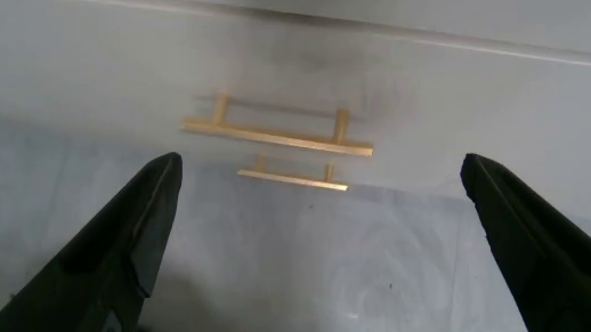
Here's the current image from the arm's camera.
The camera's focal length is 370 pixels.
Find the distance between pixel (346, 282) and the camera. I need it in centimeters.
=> 65.2 cm
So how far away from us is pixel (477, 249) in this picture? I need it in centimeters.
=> 64.2 cm
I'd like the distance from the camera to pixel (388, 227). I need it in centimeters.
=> 65.8 cm
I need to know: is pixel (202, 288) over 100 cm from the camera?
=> nope
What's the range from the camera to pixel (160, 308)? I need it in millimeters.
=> 688 mm
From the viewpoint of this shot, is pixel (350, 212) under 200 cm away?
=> yep
